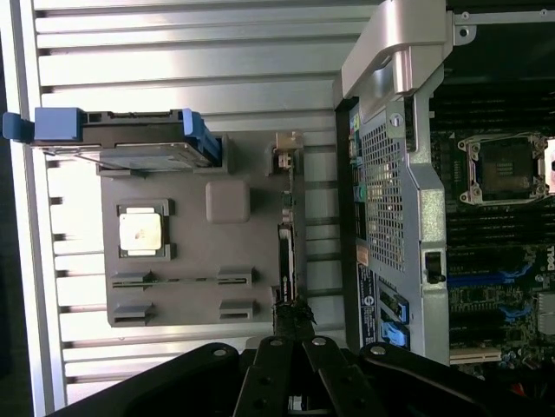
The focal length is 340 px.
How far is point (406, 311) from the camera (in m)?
0.232
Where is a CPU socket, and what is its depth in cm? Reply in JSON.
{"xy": [506, 164], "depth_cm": 36.1}
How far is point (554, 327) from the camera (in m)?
0.363
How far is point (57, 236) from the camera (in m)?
0.372
